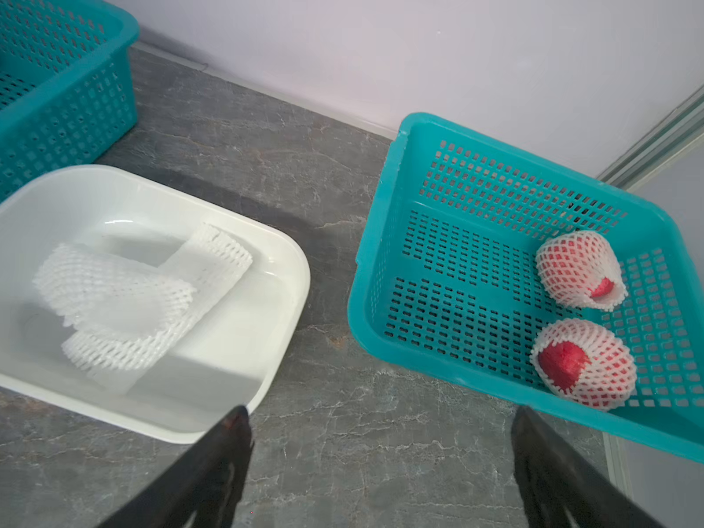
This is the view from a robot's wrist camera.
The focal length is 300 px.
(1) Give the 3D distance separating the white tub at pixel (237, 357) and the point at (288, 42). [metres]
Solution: Estimated: 0.381 metres.
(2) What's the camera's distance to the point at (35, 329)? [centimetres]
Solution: That's 27.6 centimetres.
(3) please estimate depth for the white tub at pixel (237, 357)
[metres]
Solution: Depth: 0.290 metres.
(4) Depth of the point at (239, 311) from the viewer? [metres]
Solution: About 0.308 metres from the camera.
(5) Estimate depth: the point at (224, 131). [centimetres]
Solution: Maybe 40.8 centimetres.
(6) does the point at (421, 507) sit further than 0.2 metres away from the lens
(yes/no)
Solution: yes
